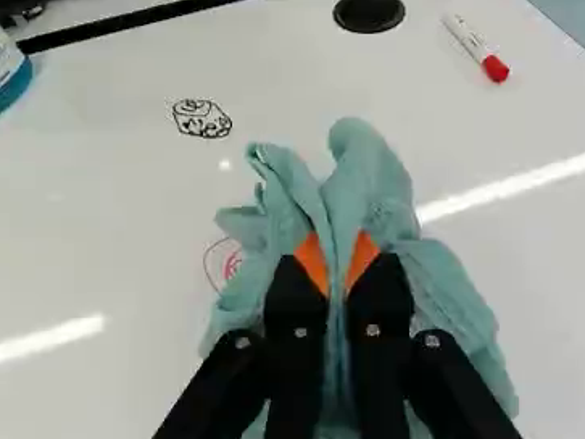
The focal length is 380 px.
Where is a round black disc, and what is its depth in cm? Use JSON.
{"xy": [369, 13], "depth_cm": 47.5}
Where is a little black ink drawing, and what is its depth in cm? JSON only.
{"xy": [202, 117], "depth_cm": 39.8}
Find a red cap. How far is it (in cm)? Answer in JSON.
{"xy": [497, 71], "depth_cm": 39.1}
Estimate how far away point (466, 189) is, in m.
0.329
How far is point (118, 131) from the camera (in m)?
0.393
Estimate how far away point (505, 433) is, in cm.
9.5
